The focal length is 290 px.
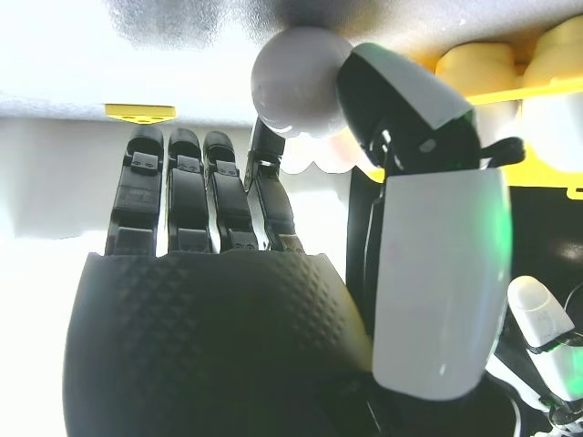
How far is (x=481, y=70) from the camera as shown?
0.385 feet

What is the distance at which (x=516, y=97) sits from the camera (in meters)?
0.105

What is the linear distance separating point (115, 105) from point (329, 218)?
37.5 centimetres

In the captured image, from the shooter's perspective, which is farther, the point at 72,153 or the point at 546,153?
the point at 72,153

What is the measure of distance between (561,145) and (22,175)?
1.355 feet

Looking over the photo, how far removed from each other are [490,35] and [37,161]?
38.4 cm

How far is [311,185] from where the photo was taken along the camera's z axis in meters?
0.496

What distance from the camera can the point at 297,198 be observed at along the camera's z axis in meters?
0.484

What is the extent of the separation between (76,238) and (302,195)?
319 millimetres

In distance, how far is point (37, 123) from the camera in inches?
10.93

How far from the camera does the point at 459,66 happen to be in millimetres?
122

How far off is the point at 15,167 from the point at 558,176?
18.33 inches

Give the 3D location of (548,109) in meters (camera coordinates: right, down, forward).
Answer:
(0.094, -0.043, 0.101)

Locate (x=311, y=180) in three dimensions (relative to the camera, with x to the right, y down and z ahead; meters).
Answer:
(0.030, -0.079, 0.494)

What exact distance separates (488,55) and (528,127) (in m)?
0.036

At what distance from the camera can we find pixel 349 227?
0.552 meters

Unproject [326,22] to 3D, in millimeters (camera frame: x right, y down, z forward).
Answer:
(13, -80, 110)

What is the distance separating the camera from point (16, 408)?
0.316 meters

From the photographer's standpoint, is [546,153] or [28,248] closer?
[546,153]

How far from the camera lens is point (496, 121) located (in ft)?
0.406
